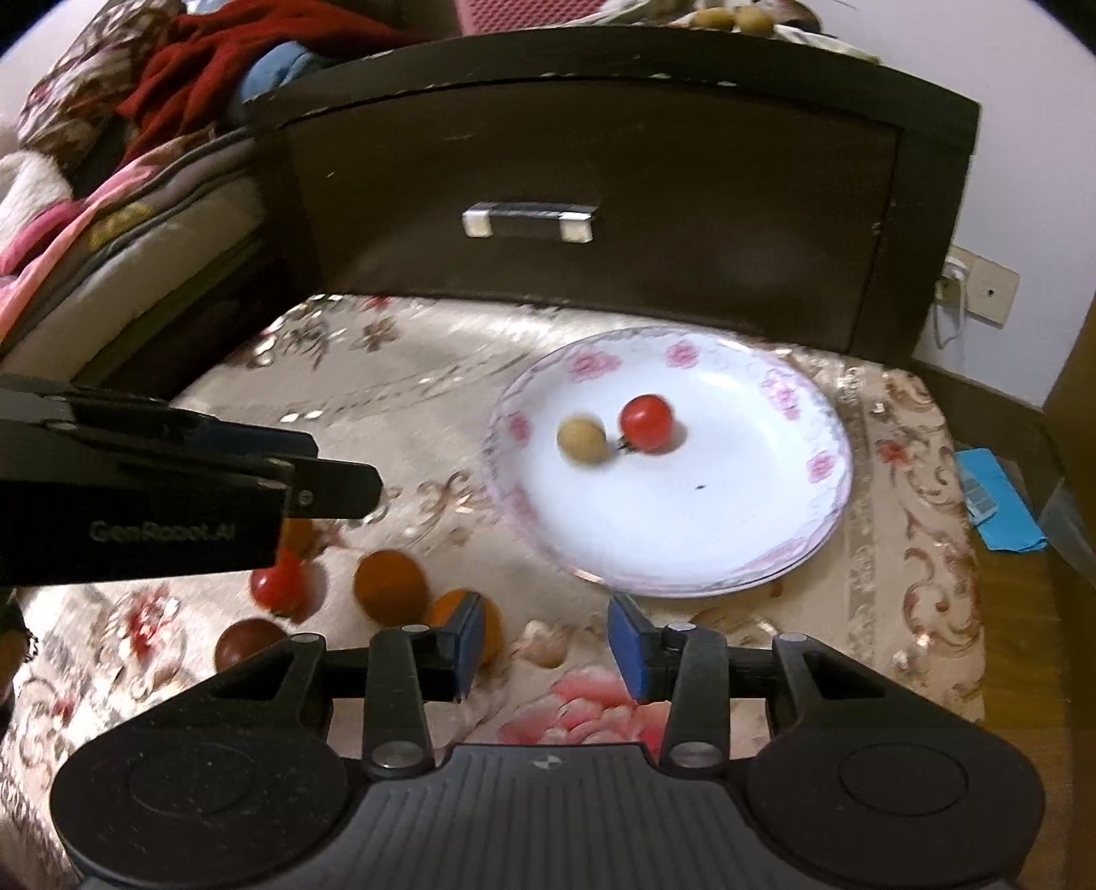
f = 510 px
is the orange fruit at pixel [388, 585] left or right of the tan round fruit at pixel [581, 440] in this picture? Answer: left
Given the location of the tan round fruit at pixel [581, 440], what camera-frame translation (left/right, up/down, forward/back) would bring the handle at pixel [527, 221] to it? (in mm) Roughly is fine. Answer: right by 31 millimetres, down by 149 millimetres, back by 43 millimetres
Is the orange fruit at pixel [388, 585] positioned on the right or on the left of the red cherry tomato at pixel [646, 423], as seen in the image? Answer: left
